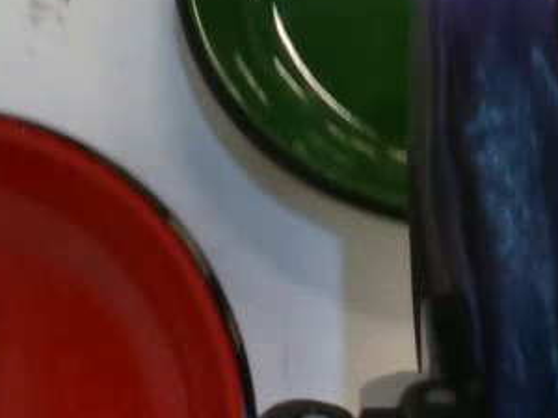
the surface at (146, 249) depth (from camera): 37.3 cm
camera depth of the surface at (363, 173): 37.5 cm
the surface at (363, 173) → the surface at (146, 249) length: 7.6 cm
